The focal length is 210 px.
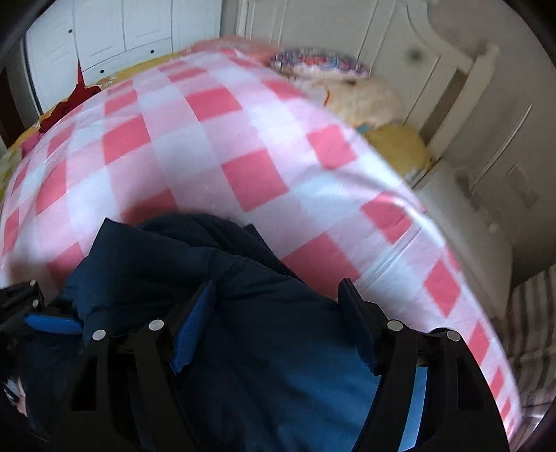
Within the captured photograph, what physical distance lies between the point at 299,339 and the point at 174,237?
11.8cm

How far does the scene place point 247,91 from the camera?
244 millimetres

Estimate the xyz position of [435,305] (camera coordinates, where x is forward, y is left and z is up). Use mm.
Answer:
(182, -173, -82)

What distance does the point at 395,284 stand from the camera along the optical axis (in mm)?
190

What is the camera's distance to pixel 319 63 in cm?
52.4

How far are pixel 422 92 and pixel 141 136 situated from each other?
888 millimetres

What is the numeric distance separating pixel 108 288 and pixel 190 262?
0.230 ft

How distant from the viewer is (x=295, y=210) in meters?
0.22

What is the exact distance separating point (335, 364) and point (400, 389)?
7.4 centimetres

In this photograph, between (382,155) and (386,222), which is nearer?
(386,222)

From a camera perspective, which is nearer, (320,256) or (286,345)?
(286,345)

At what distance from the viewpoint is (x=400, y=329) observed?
69mm

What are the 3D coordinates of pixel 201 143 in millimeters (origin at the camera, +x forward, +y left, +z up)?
(209, 85, 96)

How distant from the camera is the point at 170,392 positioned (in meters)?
0.04

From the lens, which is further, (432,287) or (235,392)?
(432,287)

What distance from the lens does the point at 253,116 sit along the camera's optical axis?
23.6 centimetres

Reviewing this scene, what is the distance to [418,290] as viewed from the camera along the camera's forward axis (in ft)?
0.62

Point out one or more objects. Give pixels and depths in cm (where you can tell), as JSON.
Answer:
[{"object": "white headboard", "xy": [434, 52]}, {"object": "patterned pillow", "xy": [320, 66], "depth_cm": 52.2}]
